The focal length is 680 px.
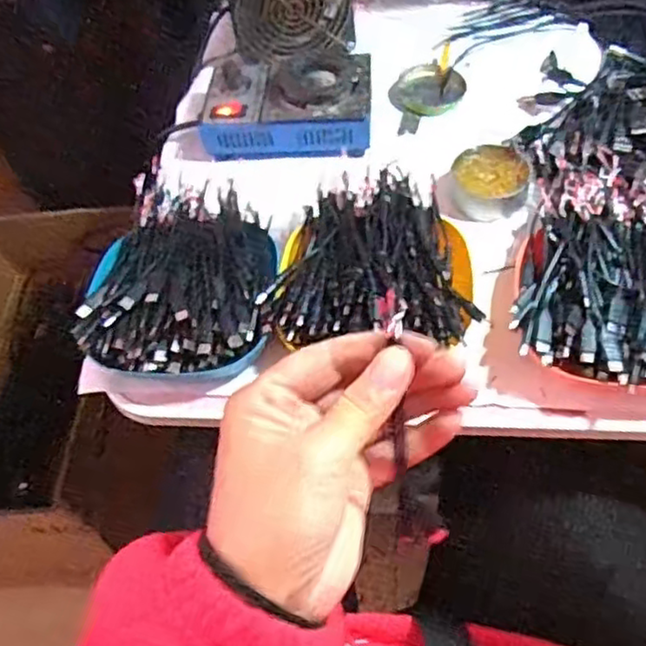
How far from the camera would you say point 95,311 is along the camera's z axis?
46.1cm

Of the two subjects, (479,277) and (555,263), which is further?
(479,277)

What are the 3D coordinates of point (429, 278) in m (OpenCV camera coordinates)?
(0.072, -0.030, 0.459)

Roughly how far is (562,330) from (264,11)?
1.410 ft

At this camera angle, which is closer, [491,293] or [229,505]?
[229,505]

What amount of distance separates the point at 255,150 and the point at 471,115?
202mm

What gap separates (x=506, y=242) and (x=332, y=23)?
302 millimetres

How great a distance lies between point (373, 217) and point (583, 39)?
0.344 meters

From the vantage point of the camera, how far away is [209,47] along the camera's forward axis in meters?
0.693

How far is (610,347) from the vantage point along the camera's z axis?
16.24 inches

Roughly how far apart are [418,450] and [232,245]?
0.254 meters

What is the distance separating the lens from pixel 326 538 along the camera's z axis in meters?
0.265

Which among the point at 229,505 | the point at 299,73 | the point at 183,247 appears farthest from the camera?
the point at 299,73

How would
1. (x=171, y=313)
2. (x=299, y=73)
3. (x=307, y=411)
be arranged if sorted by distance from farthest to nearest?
(x=299, y=73), (x=171, y=313), (x=307, y=411)

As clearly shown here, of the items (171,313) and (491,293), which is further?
(491,293)

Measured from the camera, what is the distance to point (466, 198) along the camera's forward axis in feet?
1.797

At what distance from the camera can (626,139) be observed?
0.478m

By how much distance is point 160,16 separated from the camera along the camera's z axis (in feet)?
2.931

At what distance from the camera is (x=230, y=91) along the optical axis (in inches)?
24.00

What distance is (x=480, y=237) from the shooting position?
0.533 metres

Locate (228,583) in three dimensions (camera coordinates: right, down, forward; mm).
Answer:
(-35, 96, 255)

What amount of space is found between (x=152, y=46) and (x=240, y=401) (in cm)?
78.9

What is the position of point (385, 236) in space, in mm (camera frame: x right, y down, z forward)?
(44, -62, 481)
